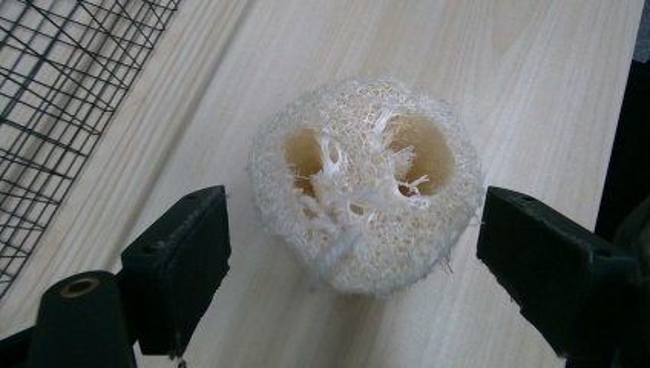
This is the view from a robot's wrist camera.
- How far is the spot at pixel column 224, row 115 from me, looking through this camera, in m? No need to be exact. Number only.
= 0.17
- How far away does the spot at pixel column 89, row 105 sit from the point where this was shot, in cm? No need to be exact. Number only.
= 17
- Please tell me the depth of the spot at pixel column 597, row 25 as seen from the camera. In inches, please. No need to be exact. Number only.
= 7
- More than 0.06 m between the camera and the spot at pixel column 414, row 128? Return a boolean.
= True
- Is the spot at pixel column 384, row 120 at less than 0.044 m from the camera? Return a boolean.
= False
